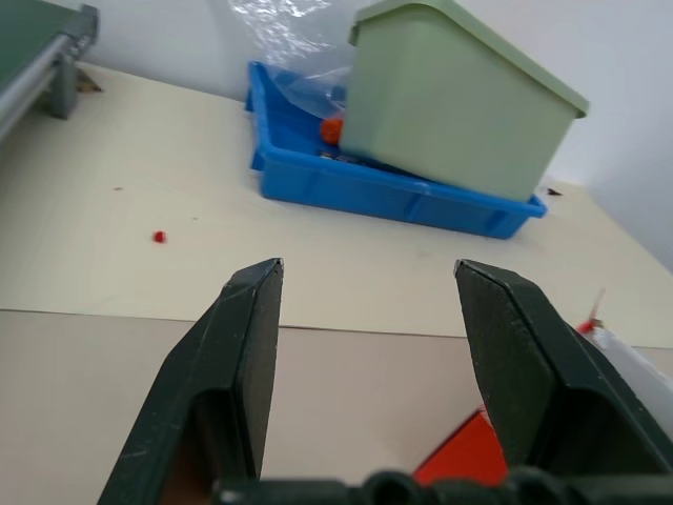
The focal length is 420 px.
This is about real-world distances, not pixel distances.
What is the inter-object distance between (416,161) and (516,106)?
0.447 feet

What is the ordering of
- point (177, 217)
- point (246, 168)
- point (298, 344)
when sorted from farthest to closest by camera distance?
point (246, 168) > point (177, 217) > point (298, 344)

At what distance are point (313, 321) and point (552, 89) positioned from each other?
383 millimetres

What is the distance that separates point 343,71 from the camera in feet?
1.671

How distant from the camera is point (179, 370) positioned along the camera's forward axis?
0.065m

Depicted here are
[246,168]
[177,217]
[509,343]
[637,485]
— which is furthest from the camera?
[246,168]

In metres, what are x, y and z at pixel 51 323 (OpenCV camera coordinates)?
(-0.169, 0.041, 0.245)

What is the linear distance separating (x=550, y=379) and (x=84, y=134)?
45.8cm

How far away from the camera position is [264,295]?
8.1 centimetres

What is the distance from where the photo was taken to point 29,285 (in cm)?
25.9

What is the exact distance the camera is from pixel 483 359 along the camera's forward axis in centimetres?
8.5

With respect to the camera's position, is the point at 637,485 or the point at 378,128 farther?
the point at 378,128

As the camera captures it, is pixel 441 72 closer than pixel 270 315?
No

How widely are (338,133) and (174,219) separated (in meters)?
0.263

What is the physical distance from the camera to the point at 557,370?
0.201ft

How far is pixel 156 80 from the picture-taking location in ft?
1.758

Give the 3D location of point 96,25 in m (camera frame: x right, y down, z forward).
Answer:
(-0.270, -0.259, 0.463)

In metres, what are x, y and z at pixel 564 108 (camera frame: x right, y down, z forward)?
(0.272, -0.174, 0.487)

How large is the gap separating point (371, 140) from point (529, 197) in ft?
0.782

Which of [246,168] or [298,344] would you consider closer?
[298,344]

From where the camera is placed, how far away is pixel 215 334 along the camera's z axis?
0.222 ft

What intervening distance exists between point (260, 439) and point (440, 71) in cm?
40.9

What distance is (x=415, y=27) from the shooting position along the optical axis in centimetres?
38.1
